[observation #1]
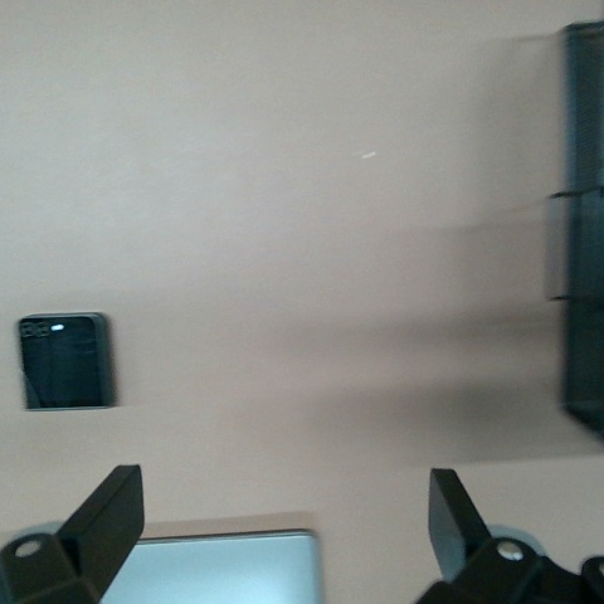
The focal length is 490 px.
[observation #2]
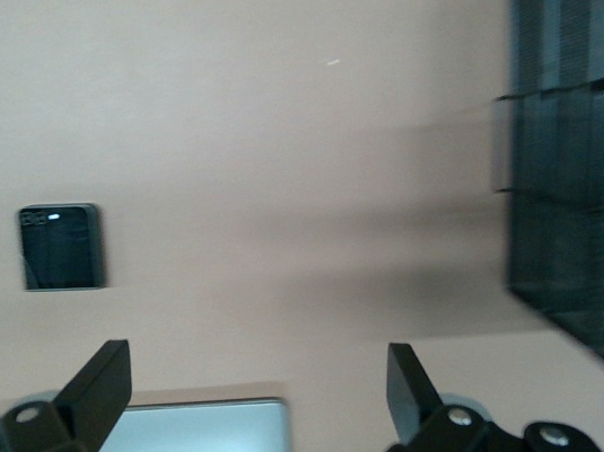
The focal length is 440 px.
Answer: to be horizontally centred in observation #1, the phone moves right.
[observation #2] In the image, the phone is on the left.
